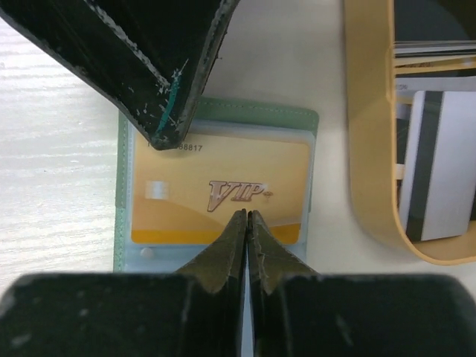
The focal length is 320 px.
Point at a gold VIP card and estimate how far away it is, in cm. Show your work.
Location: (239, 166)
Edges: (132, 182), (310, 182)
Size in pixels = 310 - 132 = 178 px
Actual size: about 8.8 cm
Distance = focal length * actual size / size in pixels = 320 * 8.8 / 178 = 15.8 cm
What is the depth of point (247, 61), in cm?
17.1
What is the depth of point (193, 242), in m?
0.157
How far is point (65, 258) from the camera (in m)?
0.153
